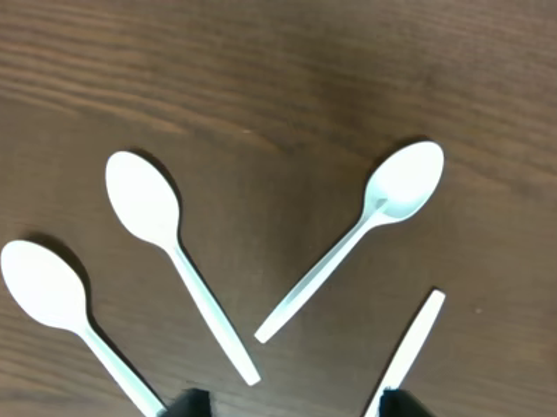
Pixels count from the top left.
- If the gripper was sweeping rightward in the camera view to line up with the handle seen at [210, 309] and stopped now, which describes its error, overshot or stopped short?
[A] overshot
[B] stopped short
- A
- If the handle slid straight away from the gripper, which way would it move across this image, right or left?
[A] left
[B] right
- A
